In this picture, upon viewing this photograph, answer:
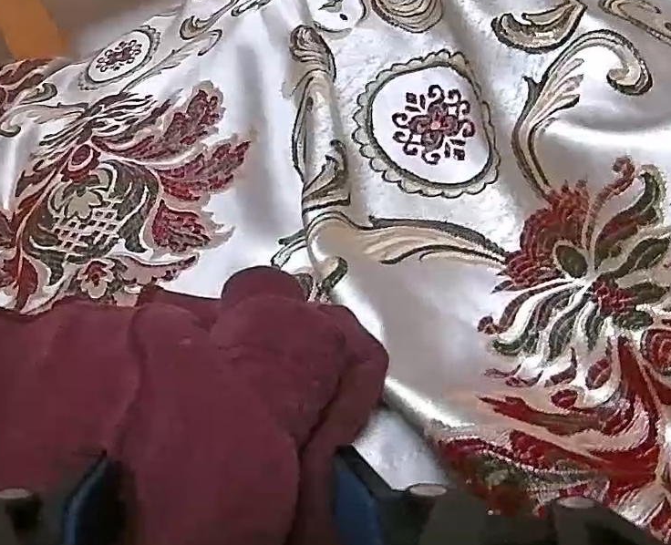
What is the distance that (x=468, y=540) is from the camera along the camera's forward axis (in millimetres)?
81

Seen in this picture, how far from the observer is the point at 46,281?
0.287 meters

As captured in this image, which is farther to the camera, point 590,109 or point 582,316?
point 590,109

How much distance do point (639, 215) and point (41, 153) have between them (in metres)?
0.305

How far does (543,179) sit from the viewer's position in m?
0.208

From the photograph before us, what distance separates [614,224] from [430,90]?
0.415ft

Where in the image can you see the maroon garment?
[191, 398]

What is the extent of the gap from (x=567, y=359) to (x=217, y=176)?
0.593ft

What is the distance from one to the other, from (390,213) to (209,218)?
85 millimetres

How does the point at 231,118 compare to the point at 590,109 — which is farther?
the point at 231,118

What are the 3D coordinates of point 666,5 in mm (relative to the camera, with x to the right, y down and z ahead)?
(136, -105, 232)

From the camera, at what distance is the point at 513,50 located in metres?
0.243

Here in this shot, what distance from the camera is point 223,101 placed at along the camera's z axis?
0.314m

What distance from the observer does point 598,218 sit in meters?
0.183

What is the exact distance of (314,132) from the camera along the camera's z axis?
27.1cm

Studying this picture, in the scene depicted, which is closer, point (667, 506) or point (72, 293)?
point (667, 506)

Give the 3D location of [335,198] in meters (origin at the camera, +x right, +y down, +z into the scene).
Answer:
(0.000, -0.027, 0.251)

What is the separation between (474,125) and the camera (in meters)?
0.260
